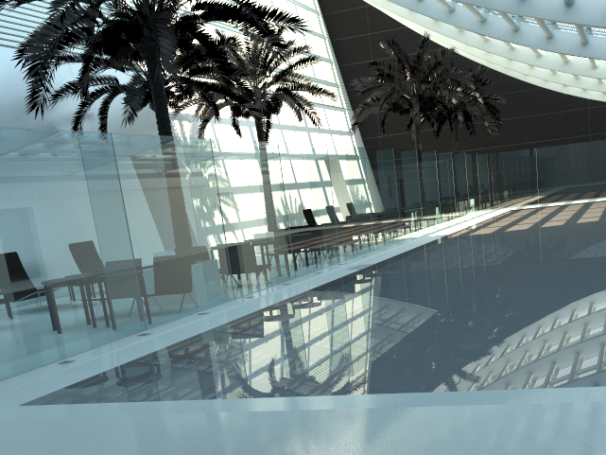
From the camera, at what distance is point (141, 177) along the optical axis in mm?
12269

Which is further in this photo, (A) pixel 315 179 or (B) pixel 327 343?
(A) pixel 315 179

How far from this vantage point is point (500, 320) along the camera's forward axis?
30.6ft

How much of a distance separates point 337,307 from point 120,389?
15.4ft

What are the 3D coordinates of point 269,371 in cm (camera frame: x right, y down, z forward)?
(-33, 137, 800)

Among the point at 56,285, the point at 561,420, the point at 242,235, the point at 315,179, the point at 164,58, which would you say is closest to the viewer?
the point at 561,420

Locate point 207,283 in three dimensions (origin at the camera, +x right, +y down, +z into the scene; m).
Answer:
(-1.54, 0.90, 13.63)

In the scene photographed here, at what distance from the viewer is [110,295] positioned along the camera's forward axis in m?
11.1

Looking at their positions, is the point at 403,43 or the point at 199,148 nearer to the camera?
the point at 199,148

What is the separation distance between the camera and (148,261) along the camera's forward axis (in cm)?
1213

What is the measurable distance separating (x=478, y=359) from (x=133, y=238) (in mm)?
6071

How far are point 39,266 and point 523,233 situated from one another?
16079 mm

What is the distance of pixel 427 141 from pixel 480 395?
128ft

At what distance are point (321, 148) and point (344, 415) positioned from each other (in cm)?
1387

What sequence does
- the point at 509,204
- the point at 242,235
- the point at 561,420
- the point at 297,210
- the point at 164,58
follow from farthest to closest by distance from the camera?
the point at 509,204
the point at 297,210
the point at 242,235
the point at 164,58
the point at 561,420

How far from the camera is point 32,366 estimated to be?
9561mm

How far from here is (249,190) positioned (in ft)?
50.9

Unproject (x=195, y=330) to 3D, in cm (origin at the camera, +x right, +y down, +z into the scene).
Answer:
(-149, 140, 1144)

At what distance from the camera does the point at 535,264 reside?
582 inches

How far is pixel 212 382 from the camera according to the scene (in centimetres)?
779

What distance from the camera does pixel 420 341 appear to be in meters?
8.63

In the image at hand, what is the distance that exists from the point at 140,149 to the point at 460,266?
22.0ft

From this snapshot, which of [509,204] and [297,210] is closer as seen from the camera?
[297,210]
